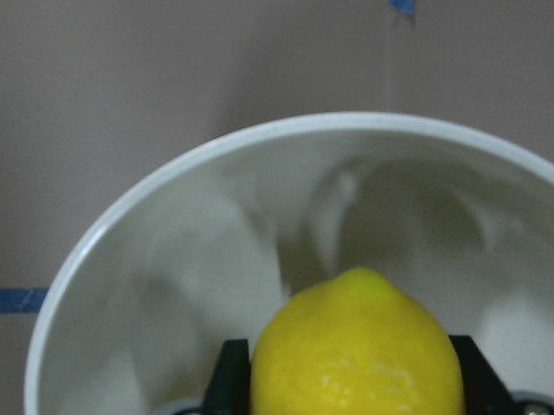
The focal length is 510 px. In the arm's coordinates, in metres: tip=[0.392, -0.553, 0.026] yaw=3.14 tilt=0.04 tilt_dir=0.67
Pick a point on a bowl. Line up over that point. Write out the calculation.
Bowl: pixel (523, 263)
Where the gripper would land: (343, 326)
Offset right in the image ~ 0.063 m
Offset up in the image ~ 0.024 m
Image right, in the arm's axes = (cos(yaw), sin(yaw)) = (cos(3.14), sin(3.14)) = (-1.000, 0.002)
Image up, in the arm's axes = (-sin(yaw), cos(yaw)) = (-0.002, -1.000)
Move = offset right * image right + offset up * image up = 0.063 * (-1.000, 0.002) + 0.024 * (-0.002, -1.000) = (-0.063, -0.024) m
Goal = tip + move = (0.392, -0.553) + (-0.063, -0.024) = (0.329, -0.577) m
Length of the move = sqrt((-0.063)**2 + (-0.024)**2) = 0.067 m
Lined up to begin with (within 0.02 m)? 0.067 >= 0.02, so no
